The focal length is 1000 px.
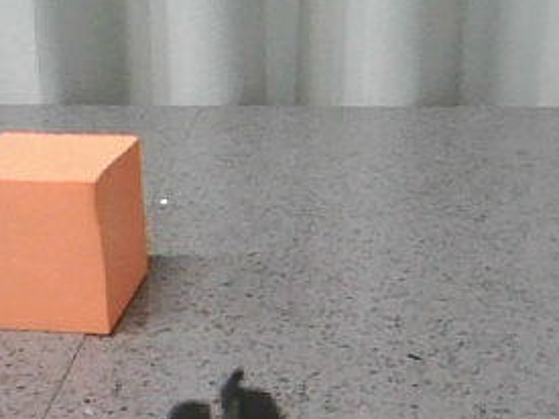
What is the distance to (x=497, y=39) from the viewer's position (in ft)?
2.39

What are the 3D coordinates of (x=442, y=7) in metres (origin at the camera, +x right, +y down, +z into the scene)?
(0.113, -0.141, 0.707)

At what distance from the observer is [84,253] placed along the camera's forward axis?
37.0 cm

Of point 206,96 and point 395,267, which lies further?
point 206,96

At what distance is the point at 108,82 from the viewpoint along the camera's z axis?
743 millimetres

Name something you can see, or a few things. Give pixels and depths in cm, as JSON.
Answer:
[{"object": "orange cube", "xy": [45, 234], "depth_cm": 36.9}]

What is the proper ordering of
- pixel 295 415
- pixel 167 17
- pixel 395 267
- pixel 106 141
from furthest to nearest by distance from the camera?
pixel 167 17
pixel 395 267
pixel 106 141
pixel 295 415

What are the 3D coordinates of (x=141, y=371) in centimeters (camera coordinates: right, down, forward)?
(-4.9, 5.8, 35.6)

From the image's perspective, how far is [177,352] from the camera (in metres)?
0.37

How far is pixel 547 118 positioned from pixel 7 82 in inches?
14.96

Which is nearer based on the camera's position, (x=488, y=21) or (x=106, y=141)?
(x=106, y=141)

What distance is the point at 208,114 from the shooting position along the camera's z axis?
689mm

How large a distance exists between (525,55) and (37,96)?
0.35 meters

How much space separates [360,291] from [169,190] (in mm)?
158

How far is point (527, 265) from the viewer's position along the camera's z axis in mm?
445

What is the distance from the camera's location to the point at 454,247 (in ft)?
1.52

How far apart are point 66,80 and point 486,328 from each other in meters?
0.43

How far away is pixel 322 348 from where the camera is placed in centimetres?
37.2
